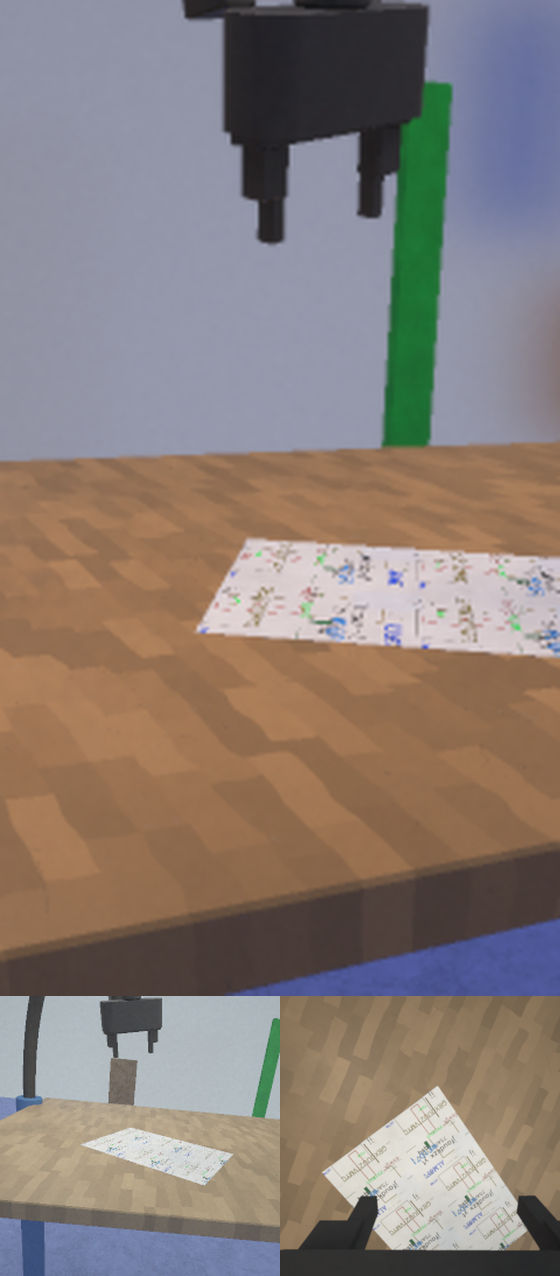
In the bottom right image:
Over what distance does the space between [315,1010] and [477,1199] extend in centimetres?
36.0

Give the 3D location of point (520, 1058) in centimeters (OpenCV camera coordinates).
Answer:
(15.7, -12.2, 33.5)

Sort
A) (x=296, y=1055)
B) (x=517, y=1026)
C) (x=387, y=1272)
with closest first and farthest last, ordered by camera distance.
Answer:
(x=387, y=1272) < (x=296, y=1055) < (x=517, y=1026)

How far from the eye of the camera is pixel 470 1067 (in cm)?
32.4

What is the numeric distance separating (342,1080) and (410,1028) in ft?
0.40

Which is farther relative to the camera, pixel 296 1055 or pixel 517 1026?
pixel 517 1026

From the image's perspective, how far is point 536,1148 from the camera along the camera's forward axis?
0.36 meters

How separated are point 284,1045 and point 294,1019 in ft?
0.11

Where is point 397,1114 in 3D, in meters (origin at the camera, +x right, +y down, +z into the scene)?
(-0.034, -0.031, 0.315)

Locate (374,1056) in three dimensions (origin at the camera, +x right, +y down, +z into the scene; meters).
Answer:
(-0.064, -0.111, 0.301)

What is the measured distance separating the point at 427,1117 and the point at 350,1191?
0.16 meters

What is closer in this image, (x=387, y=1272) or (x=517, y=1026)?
(x=387, y=1272)

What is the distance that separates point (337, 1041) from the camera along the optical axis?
29.2cm

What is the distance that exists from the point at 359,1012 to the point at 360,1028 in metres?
0.02

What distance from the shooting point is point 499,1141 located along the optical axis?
0.34 metres

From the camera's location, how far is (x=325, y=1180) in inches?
12.21

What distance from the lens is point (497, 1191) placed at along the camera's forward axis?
354 millimetres

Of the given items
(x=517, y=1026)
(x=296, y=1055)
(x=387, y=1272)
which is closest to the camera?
(x=387, y=1272)

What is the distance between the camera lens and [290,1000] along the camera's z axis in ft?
0.92

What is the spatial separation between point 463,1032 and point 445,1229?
0.31m

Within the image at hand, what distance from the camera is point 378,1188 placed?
0.32m

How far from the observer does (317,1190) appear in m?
0.31
